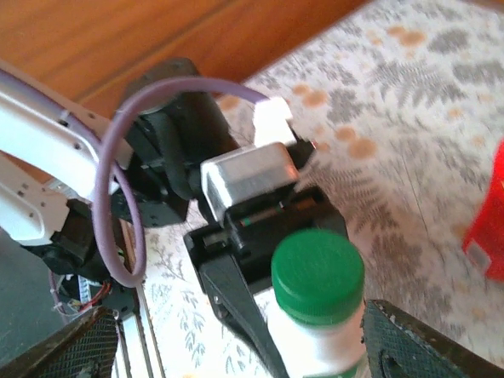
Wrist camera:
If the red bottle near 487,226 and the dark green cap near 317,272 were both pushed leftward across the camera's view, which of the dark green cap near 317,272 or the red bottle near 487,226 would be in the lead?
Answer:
The dark green cap
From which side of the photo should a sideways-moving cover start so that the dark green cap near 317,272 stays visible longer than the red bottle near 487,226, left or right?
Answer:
Right
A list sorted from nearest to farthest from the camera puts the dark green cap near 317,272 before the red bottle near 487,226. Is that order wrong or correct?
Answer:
Correct
